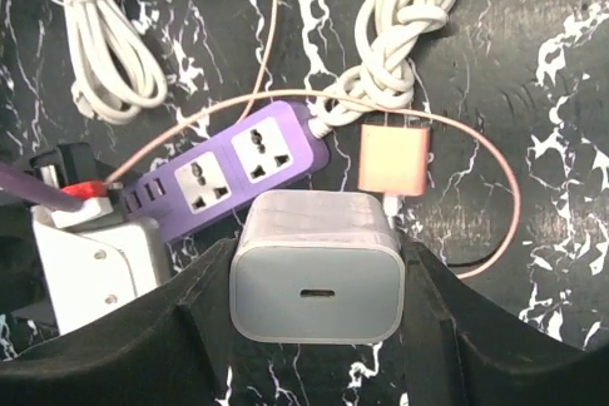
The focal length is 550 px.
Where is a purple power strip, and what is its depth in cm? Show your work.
Location: (263, 152)
Opposite edges: (207, 141), (240, 207)
Apparent size = sqrt((240 - 207)^2 + (207 - 141)^2) = 74 px
Physical size ≈ 5.0 cm
Depth = focal length * physical size / apparent size = 550 * 5.0 / 74 = 37.2 cm
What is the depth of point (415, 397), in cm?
11.1
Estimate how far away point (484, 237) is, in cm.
36.0
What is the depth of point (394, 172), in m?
0.343
